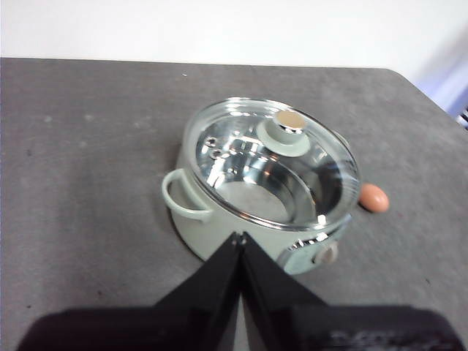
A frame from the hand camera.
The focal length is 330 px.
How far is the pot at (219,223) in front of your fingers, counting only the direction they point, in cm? 20.9cm
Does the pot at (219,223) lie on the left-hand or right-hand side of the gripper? left
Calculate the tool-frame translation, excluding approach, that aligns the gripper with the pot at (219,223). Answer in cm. 2.2cm left / 10.5cm down
